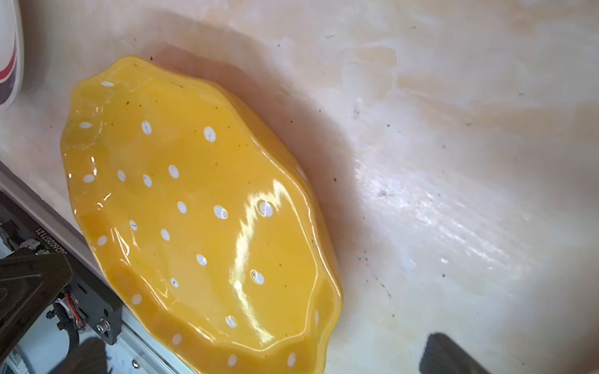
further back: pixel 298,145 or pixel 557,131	pixel 298,145
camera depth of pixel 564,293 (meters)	0.135
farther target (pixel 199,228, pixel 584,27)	pixel 199,228
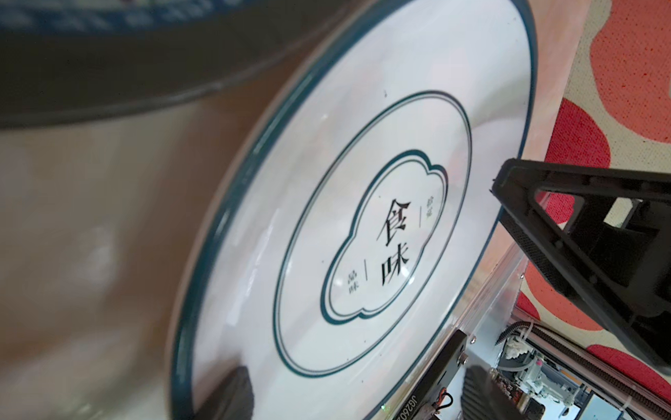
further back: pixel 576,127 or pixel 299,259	pixel 576,127
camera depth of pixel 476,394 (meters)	0.086
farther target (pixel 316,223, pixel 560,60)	pixel 560,60
